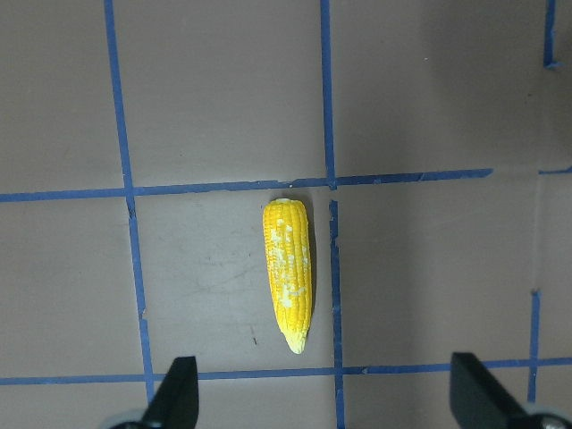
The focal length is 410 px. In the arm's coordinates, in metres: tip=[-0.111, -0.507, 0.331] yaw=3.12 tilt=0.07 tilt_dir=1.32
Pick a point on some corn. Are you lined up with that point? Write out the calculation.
Corn: at (284, 219)
Spot straight below the gripper: (303, 222)
Gap right in the image: about -0.021 m
Gap up in the image: about 0.005 m
Image right, in the arm's axes = (cos(yaw), sin(yaw)) = (cos(3.12), sin(3.12)) = (-1.000, 0.022)
Image up, in the arm's axes = (-sin(yaw), cos(yaw)) = (-0.022, -1.000)
Move = gap right * image right + gap up * image up = -0.021 * (-1.000, 0.022) + 0.005 * (-0.022, -1.000) = (0.021, -0.005) m
Goal = tip + move = (-0.111, -0.507) + (0.021, -0.005) = (-0.090, -0.512) m
Distance to move = sqrt(0.021^2 + (-0.005)^2) = 0.022 m
Lined up (within 0.02 m)? 0.022 >= 0.02, so no
